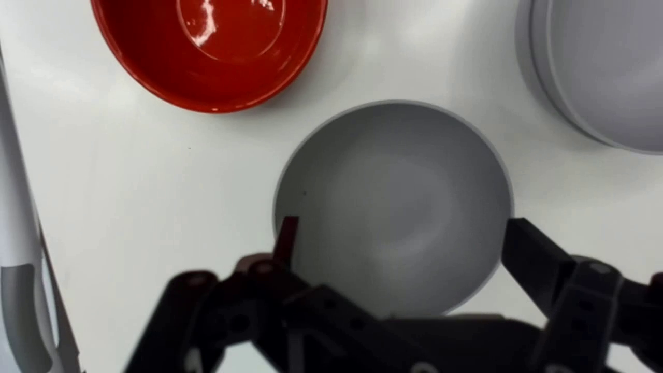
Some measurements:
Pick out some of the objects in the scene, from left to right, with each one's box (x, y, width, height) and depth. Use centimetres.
1. white gray plastic handle: [0, 59, 81, 314]; 37.1 cm
2. red bowl: [92, 0, 235, 112]; 31.3 cm
3. gray bowl: [274, 101, 239, 216]; 33.7 cm
4. gray bowl: [530, 0, 133, 154]; 29.0 cm

